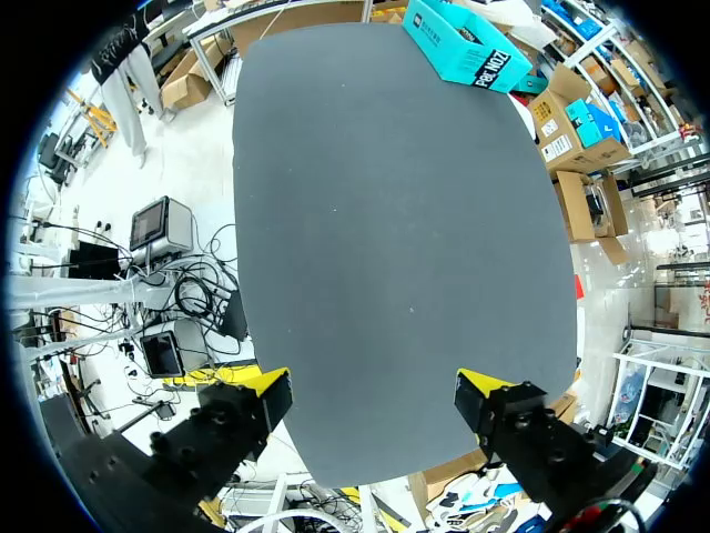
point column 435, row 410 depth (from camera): 14.1 inches
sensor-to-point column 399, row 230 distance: 14.1 inches
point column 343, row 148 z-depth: 13.8 inches
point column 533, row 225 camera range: 15.5 inches
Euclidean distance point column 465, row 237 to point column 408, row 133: 8.6 inches
